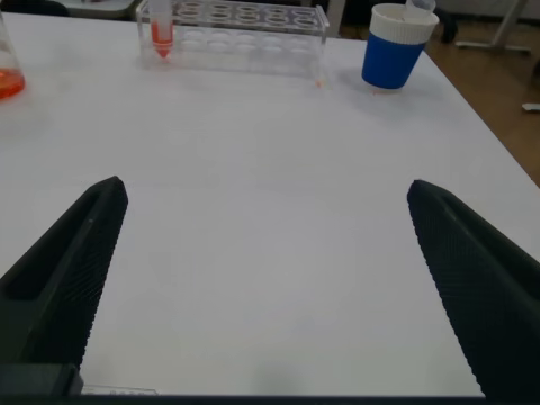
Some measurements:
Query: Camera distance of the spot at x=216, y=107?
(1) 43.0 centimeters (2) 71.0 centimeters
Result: 1
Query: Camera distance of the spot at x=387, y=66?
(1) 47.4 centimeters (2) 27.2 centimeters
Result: 1
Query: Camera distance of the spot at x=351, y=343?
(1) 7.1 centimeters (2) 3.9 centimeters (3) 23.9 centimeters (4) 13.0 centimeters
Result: 3
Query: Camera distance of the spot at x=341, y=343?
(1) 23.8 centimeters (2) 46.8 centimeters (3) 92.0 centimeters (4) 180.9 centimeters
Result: 1
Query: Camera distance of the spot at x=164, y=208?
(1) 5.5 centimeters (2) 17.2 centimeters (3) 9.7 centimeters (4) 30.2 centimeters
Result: 4
